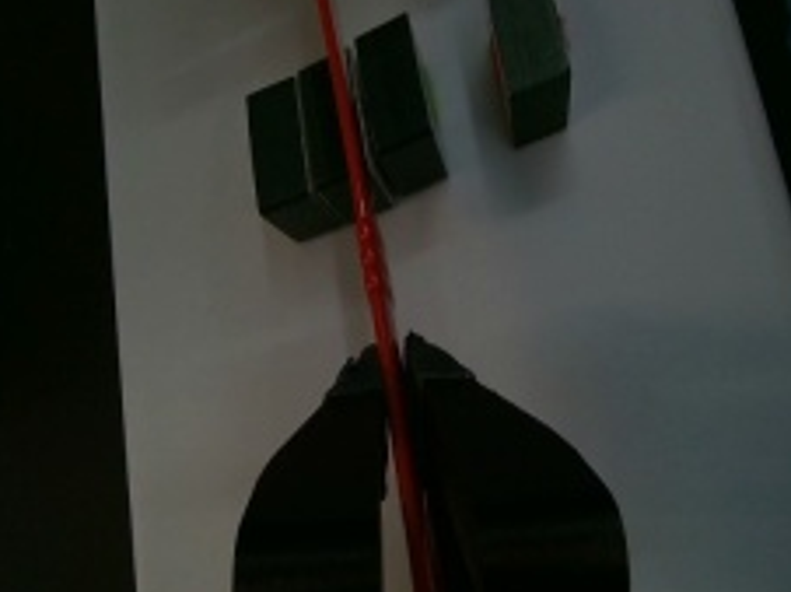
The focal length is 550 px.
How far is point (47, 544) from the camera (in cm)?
26.3
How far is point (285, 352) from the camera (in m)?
0.23
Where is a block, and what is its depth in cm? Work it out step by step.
Pixel: (530, 40)
Opposite edges: (496, 53), (561, 39)
Span in the image = sqrt((561 - 496)**2 + (53 - 39)**2) = 66 px
True span ~ 2.1 cm
Depth = focal length * true span / span in the image = 550 * 2.1 / 66 = 17.5 cm
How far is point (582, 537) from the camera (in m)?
0.07
